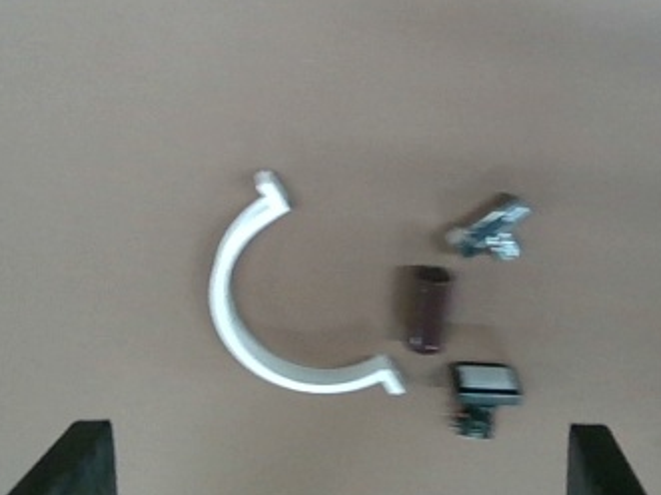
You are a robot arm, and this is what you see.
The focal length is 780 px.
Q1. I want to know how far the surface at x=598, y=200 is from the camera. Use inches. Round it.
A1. ~23 in

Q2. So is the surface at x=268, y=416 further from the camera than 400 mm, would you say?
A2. yes

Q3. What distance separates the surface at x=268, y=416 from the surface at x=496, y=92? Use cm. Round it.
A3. ~31 cm

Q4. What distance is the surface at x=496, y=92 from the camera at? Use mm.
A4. ~537 mm

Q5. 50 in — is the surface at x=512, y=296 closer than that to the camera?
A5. yes

